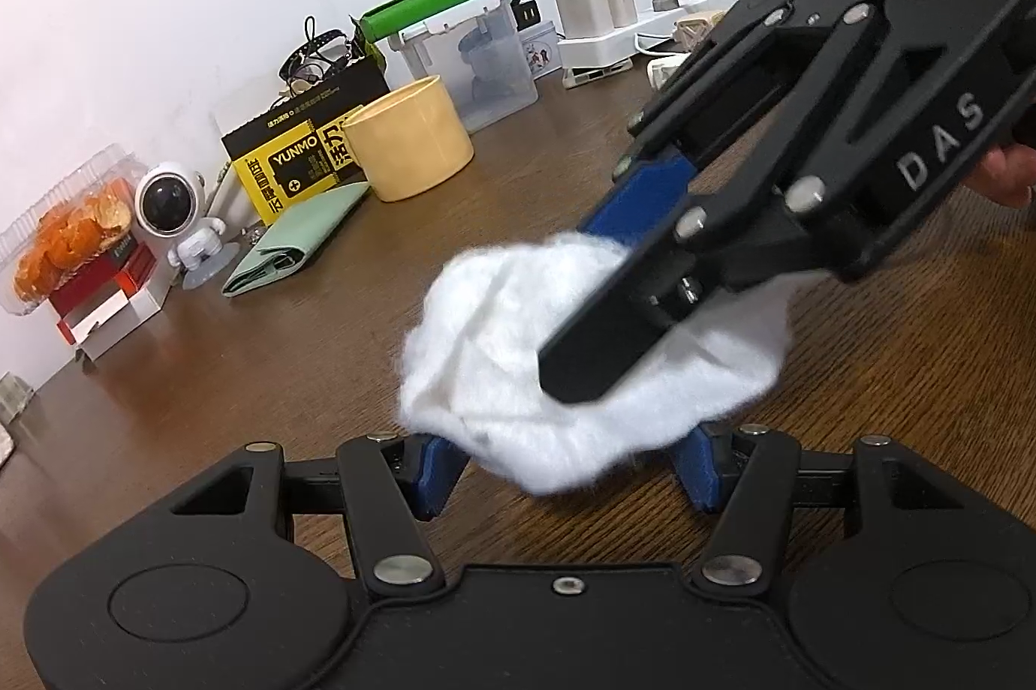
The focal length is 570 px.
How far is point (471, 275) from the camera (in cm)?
13.4
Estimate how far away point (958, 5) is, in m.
0.077
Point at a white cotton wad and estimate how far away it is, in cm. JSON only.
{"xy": [470, 361], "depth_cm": 12.6}
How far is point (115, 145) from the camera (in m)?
0.479
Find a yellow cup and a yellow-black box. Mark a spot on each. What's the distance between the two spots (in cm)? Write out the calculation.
Yellow cup: at (407, 138), depth ≈ 42.5 cm
Yellow-black box: at (290, 155), depth ≈ 54.7 cm
Difference in the image plane ≈ 17.3 cm
Depth difference = 54.7 - 42.5 = 12.2 cm
Total distance = √(difference in the image plane² + depth difference²) = √(17.3² + 12.2²) = 21.2 cm
